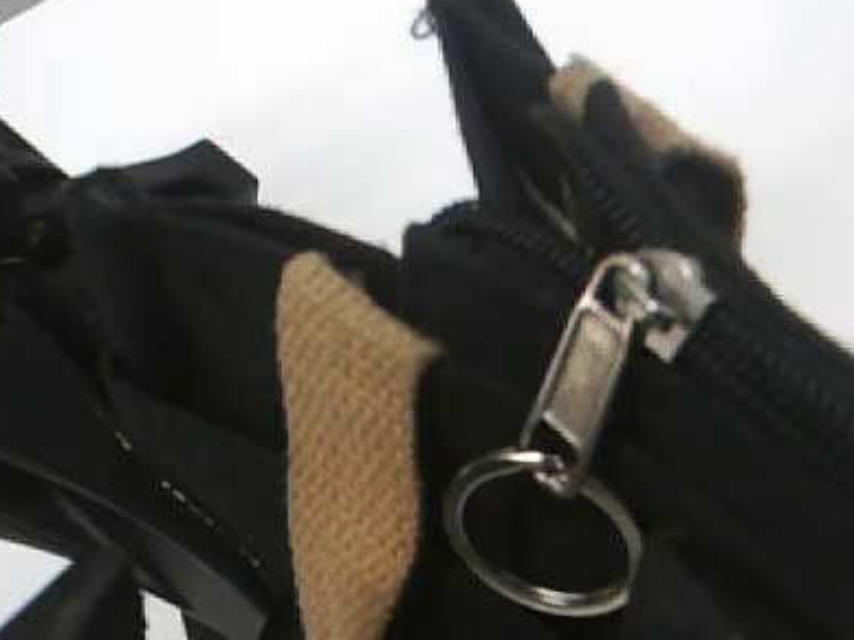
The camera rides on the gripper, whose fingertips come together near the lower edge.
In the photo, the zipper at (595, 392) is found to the right of the gripper.
